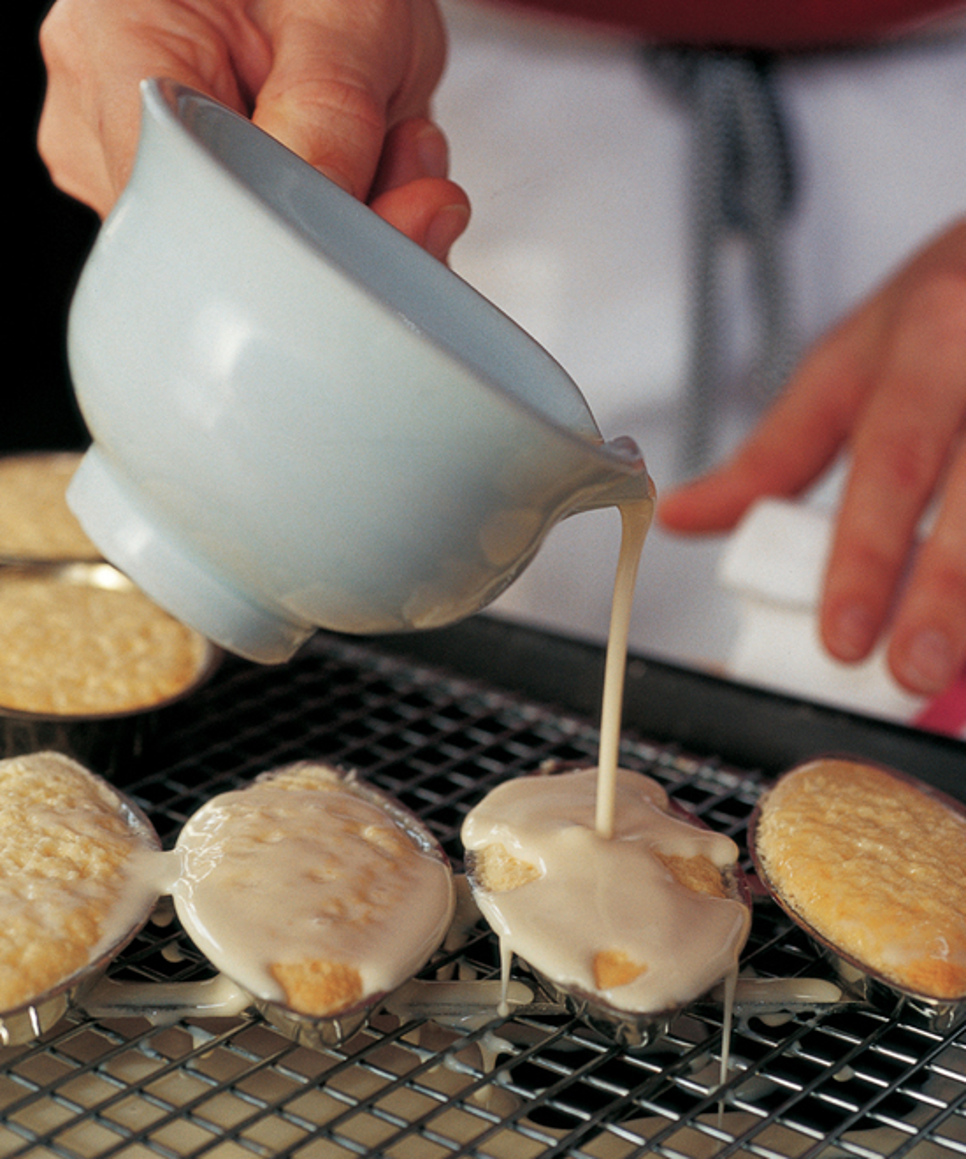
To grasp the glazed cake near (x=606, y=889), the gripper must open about 70 mm.
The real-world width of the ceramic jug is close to 107 mm.
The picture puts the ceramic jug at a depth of 382 mm.
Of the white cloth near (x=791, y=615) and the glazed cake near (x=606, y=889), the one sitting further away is the white cloth.
